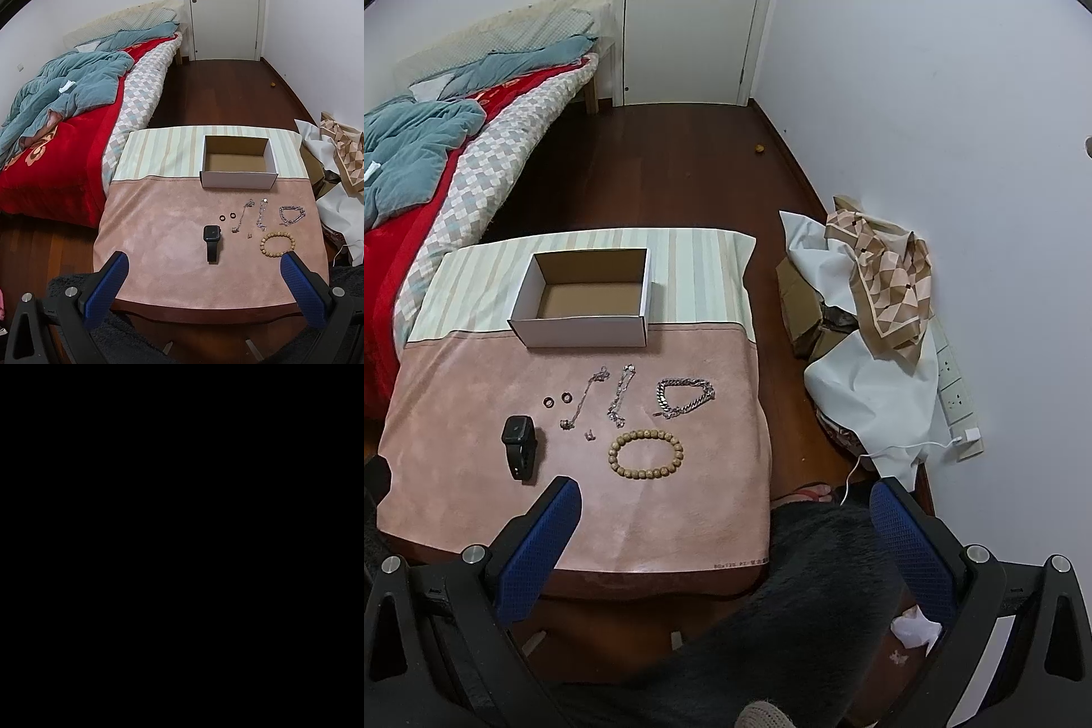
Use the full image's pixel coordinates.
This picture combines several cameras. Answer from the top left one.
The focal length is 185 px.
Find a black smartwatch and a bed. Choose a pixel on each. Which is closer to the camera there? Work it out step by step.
Black smartwatch: at (212, 242), depth: about 36.0 cm
Bed: at (52, 145), depth: about 52.8 cm
Depths: 36.0 < 52.8
Closer: black smartwatch
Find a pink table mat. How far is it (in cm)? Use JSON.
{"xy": [157, 235], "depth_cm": 41.5}
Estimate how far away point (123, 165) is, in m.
0.52
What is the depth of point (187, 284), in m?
0.36
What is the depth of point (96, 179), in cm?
48.7
